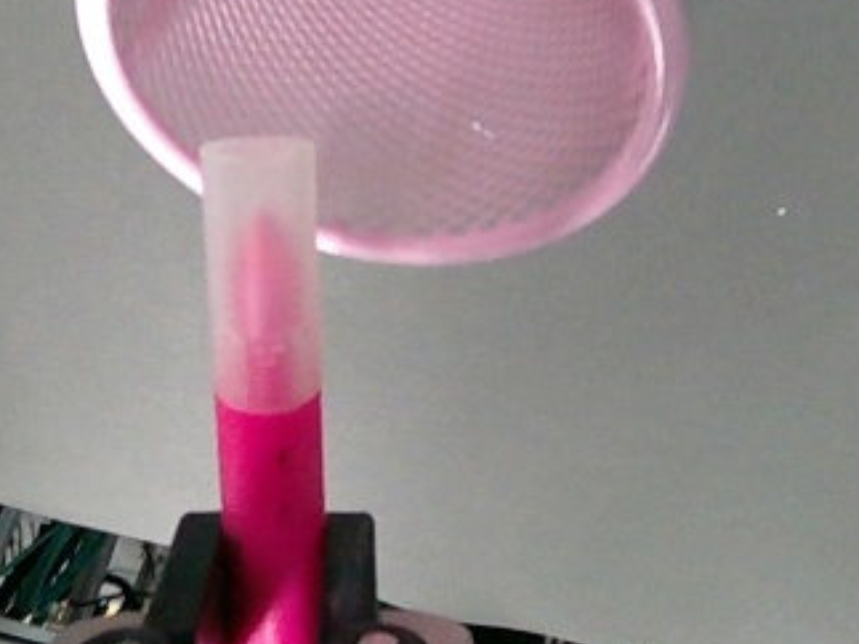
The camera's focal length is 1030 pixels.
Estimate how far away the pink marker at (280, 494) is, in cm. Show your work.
Actual size ~ 1.4 cm
Endpoints: (221, 499), (322, 492)
Apparent size = sqrt((322 - 221)**2 + (499 - 492)**2) = 101 px
Distance from the camera = focal length * actual size / apparent size = 1030 * 1.4 / 101 = 14.3 cm
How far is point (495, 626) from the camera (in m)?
0.632
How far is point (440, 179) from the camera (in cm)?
18.6
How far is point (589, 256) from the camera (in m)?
0.332
